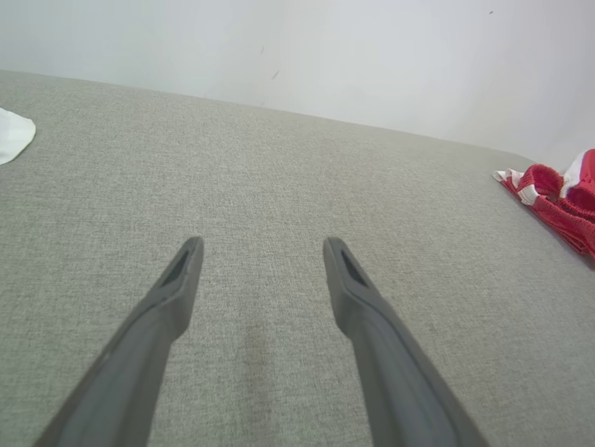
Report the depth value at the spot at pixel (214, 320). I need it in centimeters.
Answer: 14.9 centimeters
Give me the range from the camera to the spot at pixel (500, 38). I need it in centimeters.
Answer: 62.0 centimeters
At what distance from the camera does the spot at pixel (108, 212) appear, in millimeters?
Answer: 169 millimeters
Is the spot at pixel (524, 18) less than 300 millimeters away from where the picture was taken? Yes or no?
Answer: no
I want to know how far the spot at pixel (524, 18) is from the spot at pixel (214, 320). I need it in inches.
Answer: 31.4 inches
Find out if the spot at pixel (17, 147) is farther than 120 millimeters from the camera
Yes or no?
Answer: yes
